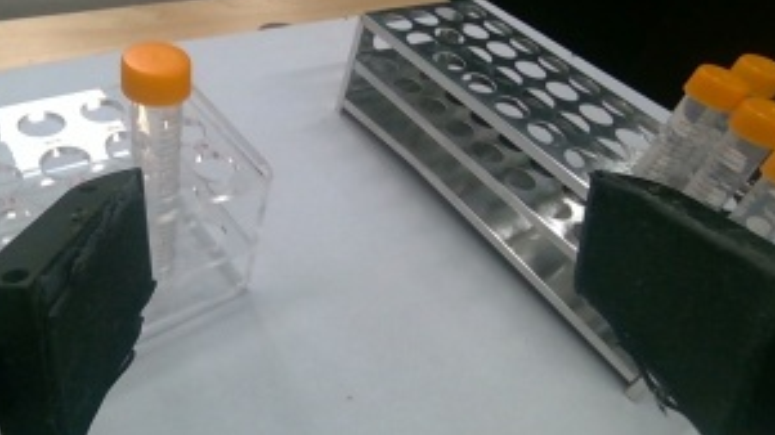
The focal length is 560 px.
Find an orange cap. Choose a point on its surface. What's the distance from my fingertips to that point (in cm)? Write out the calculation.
Where the fingertips would meet: at (355, 203), depth ≈ 11.2 cm
Orange cap: at (155, 65), depth ≈ 16.6 cm
Forward = object depth - fingertip depth = 16.6 - 11.2 = 5.4 cm
Right of the fingertips ≈ -5.4 cm
Down from the fingertips ≈ -4.0 cm
Distance = √(forward² + right² + down²) = √(5.4² + (-5.4)² + (-4.0)²) = 8.6 cm
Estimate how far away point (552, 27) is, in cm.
119.4
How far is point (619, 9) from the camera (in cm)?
106.0
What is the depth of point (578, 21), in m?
1.139
